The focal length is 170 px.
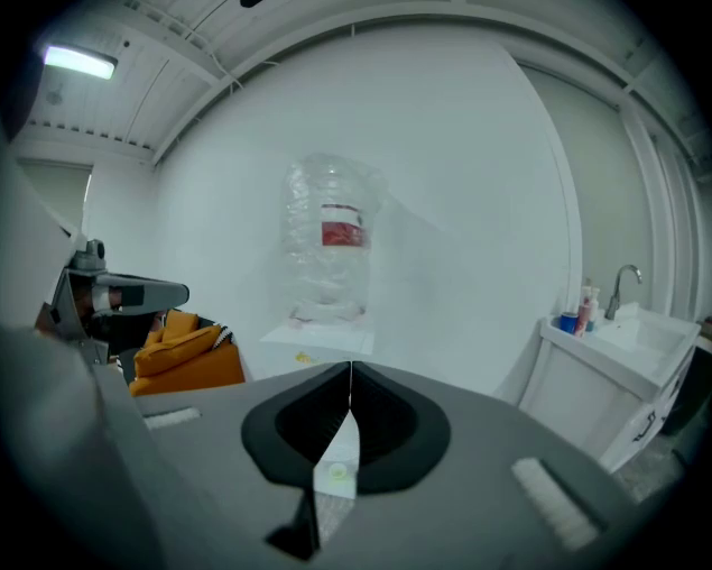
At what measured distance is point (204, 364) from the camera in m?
0.729

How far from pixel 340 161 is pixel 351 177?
0.250ft

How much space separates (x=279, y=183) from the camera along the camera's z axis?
752 millimetres

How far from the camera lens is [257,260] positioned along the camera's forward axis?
32.61 inches

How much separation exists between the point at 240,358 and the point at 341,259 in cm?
106.6

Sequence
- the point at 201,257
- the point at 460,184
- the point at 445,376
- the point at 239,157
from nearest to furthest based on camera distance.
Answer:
the point at 460,184 → the point at 445,376 → the point at 239,157 → the point at 201,257

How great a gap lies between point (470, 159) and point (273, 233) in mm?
977

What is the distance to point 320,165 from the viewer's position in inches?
16.67

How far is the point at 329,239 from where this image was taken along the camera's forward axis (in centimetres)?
44.2

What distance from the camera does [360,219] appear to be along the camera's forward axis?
443mm

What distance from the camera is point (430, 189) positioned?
23.35 inches

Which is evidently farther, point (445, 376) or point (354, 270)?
point (445, 376)

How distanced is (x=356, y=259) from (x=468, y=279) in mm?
465

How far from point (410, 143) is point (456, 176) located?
24.6 cm

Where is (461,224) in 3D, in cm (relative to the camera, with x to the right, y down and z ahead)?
(41.4, -23.2, 58.1)

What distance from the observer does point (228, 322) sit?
0.956 m

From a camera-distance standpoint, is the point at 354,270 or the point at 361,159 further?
the point at 361,159

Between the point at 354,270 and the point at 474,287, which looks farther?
the point at 474,287

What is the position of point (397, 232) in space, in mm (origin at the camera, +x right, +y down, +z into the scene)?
(166, -208, 647)

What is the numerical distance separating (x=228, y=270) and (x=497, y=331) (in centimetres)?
146.1

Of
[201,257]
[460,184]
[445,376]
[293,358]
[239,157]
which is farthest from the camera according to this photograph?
[201,257]

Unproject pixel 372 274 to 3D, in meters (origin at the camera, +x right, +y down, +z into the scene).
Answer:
(0.069, -0.044, 0.688)

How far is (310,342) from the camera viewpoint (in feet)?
1.450
